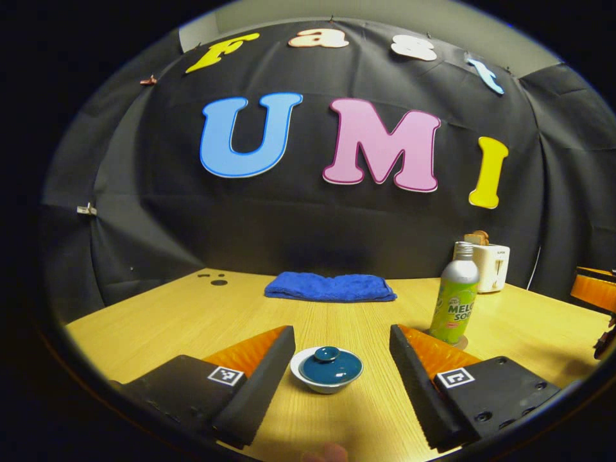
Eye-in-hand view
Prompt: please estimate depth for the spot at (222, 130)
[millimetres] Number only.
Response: 602

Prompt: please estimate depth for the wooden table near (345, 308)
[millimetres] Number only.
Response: 468

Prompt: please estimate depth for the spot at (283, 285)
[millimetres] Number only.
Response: 578

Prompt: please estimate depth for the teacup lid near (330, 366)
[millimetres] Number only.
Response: 168

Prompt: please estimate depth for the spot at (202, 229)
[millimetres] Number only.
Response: 696

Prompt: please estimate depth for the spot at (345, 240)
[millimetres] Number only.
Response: 673

